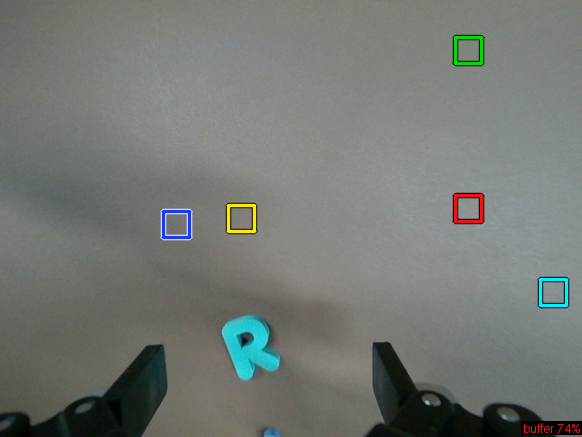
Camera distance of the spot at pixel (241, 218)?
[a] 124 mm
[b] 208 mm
[b]
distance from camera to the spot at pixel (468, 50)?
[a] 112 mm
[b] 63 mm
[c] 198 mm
[c]
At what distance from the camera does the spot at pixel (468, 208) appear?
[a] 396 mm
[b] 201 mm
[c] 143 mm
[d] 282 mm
[b]
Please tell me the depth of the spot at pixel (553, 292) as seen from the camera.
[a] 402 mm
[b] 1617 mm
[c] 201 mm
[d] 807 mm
[c]
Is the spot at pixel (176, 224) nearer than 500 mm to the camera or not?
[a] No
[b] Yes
[b]
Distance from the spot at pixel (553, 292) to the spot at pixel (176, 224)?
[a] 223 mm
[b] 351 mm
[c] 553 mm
[a]
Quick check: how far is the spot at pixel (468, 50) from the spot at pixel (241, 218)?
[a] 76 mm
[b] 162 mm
[b]
